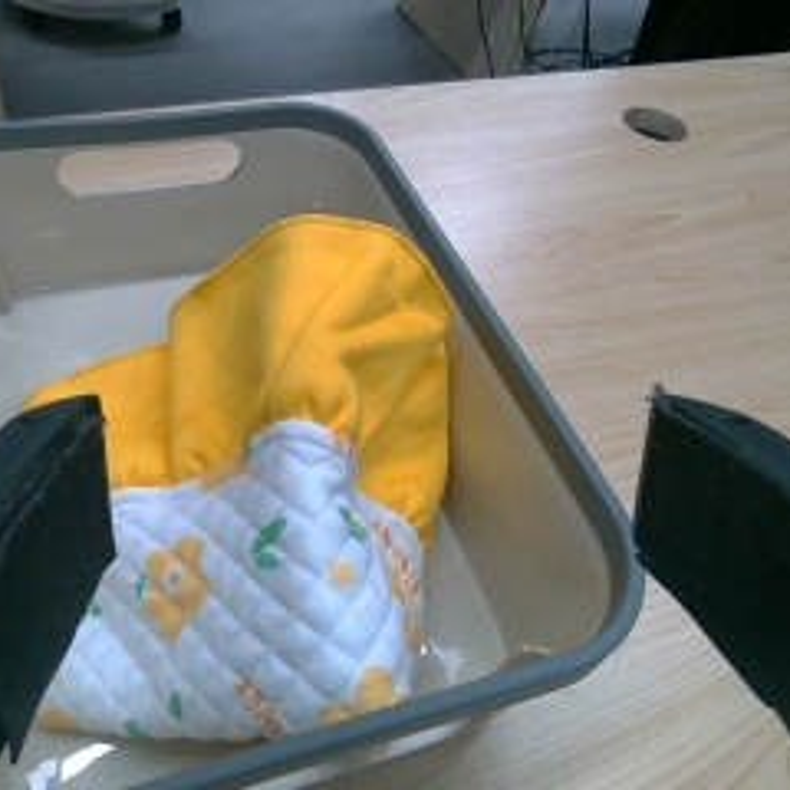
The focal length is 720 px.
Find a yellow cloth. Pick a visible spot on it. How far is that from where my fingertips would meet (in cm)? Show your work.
Where the fingertips would meet: at (360, 442), depth ≈ 11.4 cm
Yellow cloth: at (311, 324), depth ≈ 21.5 cm
Forward = object depth − fingertip depth = 21.5 − 11.4 = 10.1 cm
Right of the fingertips ≈ -0.6 cm
Down from the fingertips ≈ -2.9 cm
Total distance = √(forward² + right² + down²) = √(10.1² + (-0.6)² + (-2.9)²) = 10.5 cm
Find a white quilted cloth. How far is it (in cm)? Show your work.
Pixel: (248, 633)
Opposite edges: (230, 469), (230, 738)
Span in pixels = 738 − 469 = 269 px
Actual span ≈ 7.7 cm
Depth = focal length × actual span ÷ span in pixels = 720 × 7.7 ÷ 269 = 20.6 cm
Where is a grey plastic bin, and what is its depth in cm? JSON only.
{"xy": [60, 232], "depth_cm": 33.5}
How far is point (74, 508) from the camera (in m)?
0.085
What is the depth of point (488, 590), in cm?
26.7
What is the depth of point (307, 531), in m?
0.193
